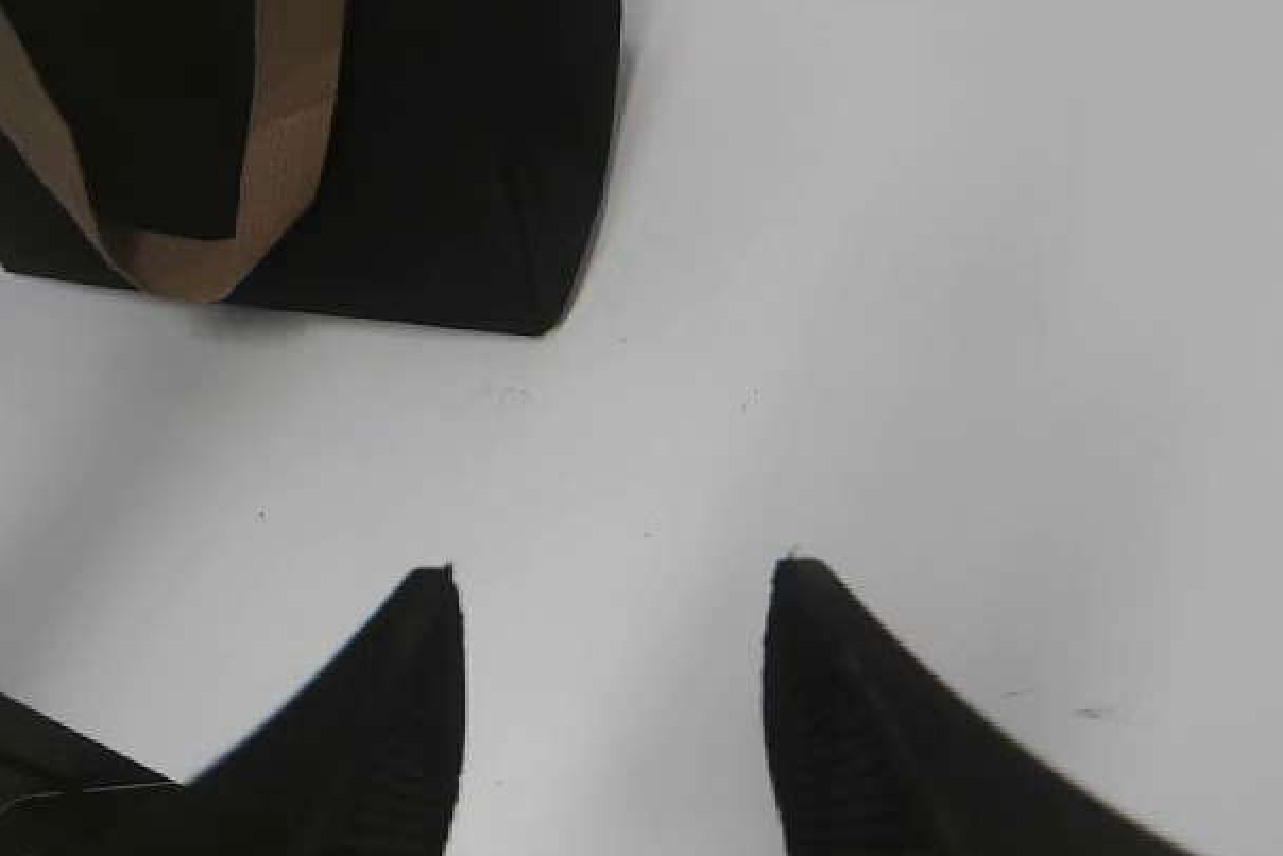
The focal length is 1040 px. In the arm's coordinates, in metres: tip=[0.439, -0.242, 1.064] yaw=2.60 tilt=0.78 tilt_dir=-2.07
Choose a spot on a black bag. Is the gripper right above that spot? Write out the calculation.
Black bag: at (449, 217)
Spot straight below the gripper: (637, 762)
Offset right in the image ≈ -0.064 m
Offset up in the image ≈ 0.182 m
Image right, in the arm's axes = (cos(yaw), sin(yaw)) = (cos(2.60), sin(2.60)) = (-0.857, 0.516)
Image up, in the arm's axes = (-sin(yaw), cos(yaw)) = (-0.516, -0.857)
Move = offset right * image right + offset up * image up = -0.064 * (-0.857, 0.516) + 0.182 * (-0.516, -0.857) = (-0.039, -0.189) m
Goal = tip + move = (0.439, -0.242) + (-0.039, -0.189) = (0.400, -0.431) m
Length of the move = sqrt((-0.039)^2 + (-0.189)^2) = 0.193 m
Lined up (within 0.02 m)? 0.193 >= 0.02, so no
